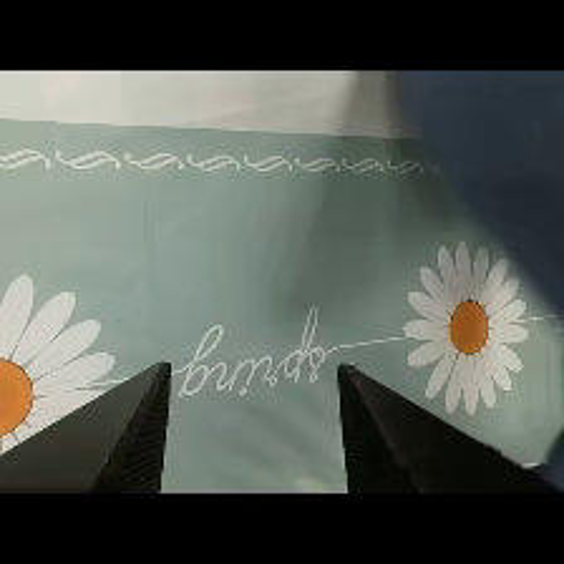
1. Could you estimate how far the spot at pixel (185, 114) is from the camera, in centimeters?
34.1
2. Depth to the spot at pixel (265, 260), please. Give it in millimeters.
364
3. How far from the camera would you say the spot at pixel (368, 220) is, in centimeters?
40.0
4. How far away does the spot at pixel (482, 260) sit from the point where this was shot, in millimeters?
448
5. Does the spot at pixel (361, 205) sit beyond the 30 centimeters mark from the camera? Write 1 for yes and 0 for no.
1
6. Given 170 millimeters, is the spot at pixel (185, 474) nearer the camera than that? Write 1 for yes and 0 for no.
0
